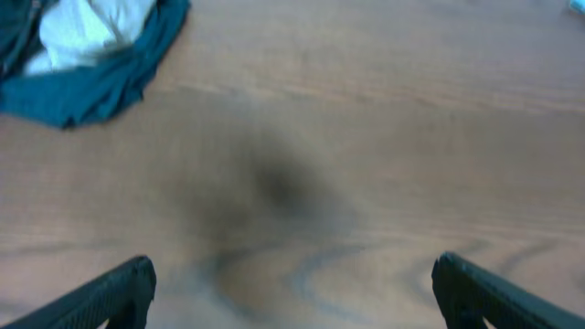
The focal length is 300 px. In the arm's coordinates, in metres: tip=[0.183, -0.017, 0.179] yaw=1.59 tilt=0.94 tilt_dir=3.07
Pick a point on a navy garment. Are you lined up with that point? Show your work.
Navy garment: pixel (66, 100)
Spot straight below the gripper: (265, 301)
Offset right in the image ≈ -0.210 m
Offset up in the image ≈ 0.176 m
Image right, in the arm's axes = (cos(yaw), sin(yaw)) = (cos(1.59), sin(1.59)) = (-0.019, 1.000)
Image up, in the arm's axes = (-sin(yaw), cos(yaw)) = (-1.000, -0.019)
Move = offset right × image right + offset up × image up = -0.210 × (-0.019, 1.000) + 0.176 × (-1.000, -0.019) = (-0.172, -0.213) m
Goal = tip + move = (0.183, -0.017) + (-0.172, -0.213) = (0.011, -0.230) m
Length of the move = √((-0.172)² + (-0.213)²) = 0.274 m
Lined up (within 0.02 m)? 0.274 ≥ 0.02, so no
